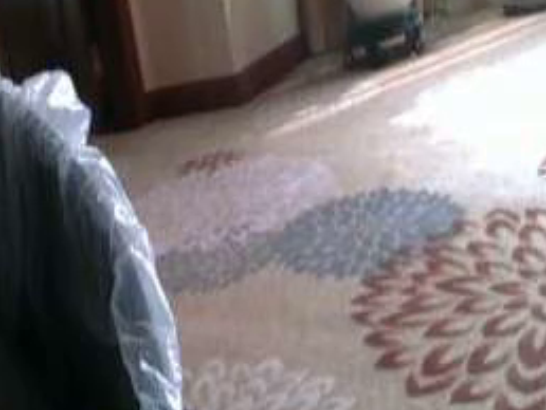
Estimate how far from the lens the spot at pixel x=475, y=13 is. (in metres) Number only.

3.09

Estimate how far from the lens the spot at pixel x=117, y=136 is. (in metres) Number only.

2.71

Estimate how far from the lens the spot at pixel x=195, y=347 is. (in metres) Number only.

1.15

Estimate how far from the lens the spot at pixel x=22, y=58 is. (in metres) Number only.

2.96

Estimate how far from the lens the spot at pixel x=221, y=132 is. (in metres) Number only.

2.37

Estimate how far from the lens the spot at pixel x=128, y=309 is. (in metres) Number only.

0.18

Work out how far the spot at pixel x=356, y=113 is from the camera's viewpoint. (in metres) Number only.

2.17

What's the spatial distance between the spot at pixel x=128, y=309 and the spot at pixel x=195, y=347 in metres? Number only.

0.98

